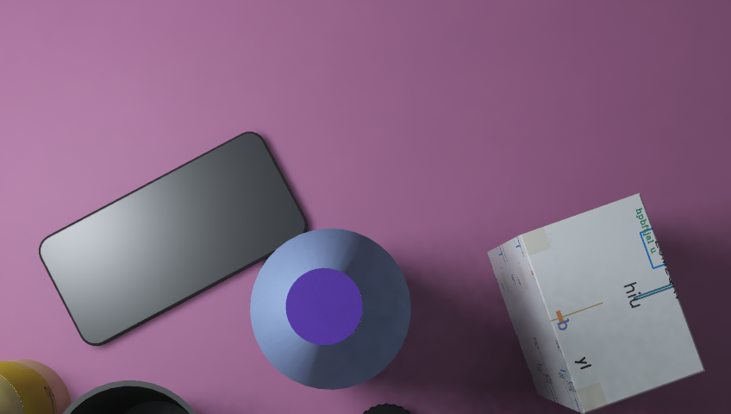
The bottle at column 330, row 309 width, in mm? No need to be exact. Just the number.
75
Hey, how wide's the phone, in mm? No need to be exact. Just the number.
74
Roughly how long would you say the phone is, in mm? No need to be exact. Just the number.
152
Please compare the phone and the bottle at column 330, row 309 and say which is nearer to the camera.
bottle
